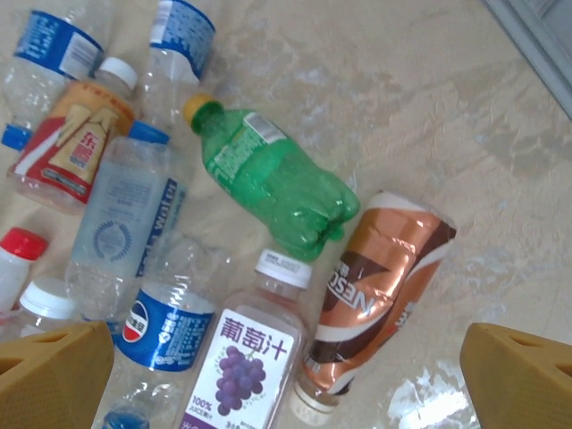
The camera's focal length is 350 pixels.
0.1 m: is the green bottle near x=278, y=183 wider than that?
no

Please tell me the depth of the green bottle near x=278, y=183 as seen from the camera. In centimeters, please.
23.0 cm

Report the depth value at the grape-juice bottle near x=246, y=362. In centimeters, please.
23.6 cm

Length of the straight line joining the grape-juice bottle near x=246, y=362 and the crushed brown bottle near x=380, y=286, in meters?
0.103 m

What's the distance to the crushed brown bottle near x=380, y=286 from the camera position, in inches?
8.4 in

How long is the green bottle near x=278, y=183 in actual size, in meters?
0.161 m

